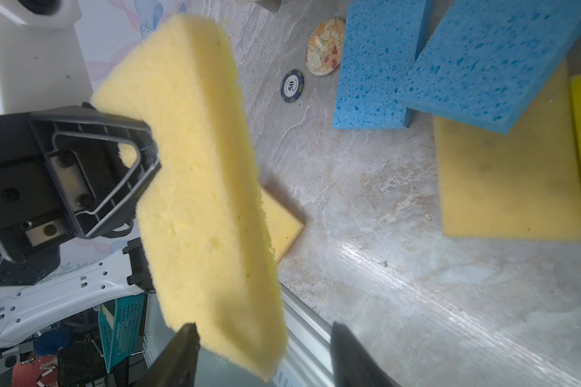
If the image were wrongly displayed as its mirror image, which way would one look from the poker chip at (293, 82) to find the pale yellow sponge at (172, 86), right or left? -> Right
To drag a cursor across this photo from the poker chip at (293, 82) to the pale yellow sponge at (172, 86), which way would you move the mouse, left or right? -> Left
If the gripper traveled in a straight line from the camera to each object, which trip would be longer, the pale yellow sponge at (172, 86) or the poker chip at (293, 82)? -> The poker chip
